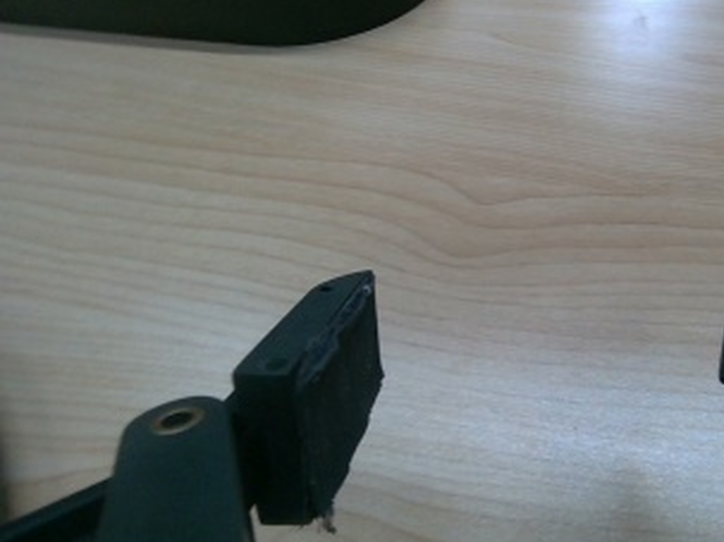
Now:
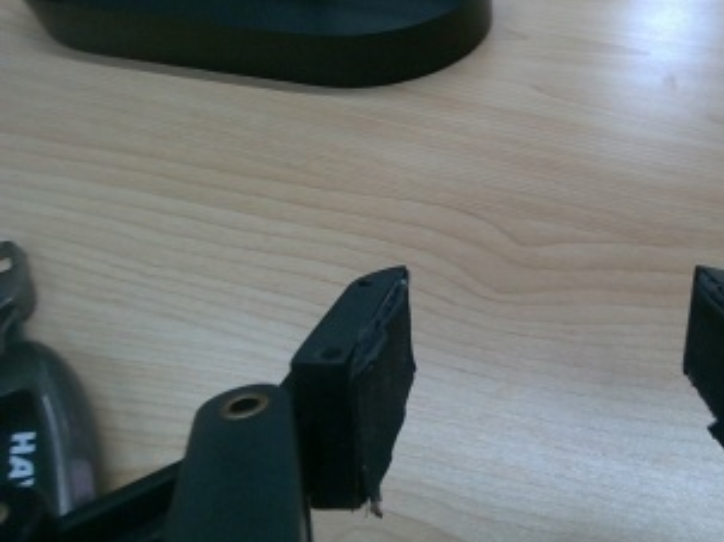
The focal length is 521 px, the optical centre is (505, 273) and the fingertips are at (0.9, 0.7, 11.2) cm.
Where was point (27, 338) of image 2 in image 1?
out of view
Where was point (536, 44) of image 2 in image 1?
out of view
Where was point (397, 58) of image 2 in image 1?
[345, 10]
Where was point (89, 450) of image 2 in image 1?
out of view
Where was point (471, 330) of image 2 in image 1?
[424, 299]
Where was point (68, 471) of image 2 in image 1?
out of view
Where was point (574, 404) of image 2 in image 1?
[540, 375]
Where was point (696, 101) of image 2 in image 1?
[669, 40]
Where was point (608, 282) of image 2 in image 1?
[575, 239]
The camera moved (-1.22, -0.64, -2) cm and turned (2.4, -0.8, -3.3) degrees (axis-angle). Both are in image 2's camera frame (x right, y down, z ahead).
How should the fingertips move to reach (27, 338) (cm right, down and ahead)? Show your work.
Match in image 1: out of view, so can't triangulate
Depth by eye ≈ 18.6 cm
Right of the camera = (x - centre x) · depth / focal length = (27 - 505) · 18.6 / 521 = -17.1 cm
Down from the camera = (y - centre y) · depth / focal length = (338 - 273) · 18.6 / 521 = 2.3 cm
From the fingertips = (right, down, depth) - fingertips = (-17.1, 2.3, 18.6) - (0.9, 0.7, 11.2) = (-18.0, 1.6, 7.4) cm
Between the fingers? no
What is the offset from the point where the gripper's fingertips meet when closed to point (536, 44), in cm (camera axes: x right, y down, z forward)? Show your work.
Match in image 1: out of view, so can't triangulate
Depth by eye ≈ 30.4 cm
Right of the camera = (x - centre x) · depth / focal length = (536 - 505) · 30.4 / 521 = 1.8 cm
Down from the camera = (y - centre y) · depth / focal length = (44 - 273) · 30.4 / 521 = -13.4 cm
From the fingertips = (right, down, depth) - fingertips = (1.8, -13.4, 30.4) - (0.9, 0.7, 11.2) = (0.9, -14.1, 19.2) cm
Between the fingers? no
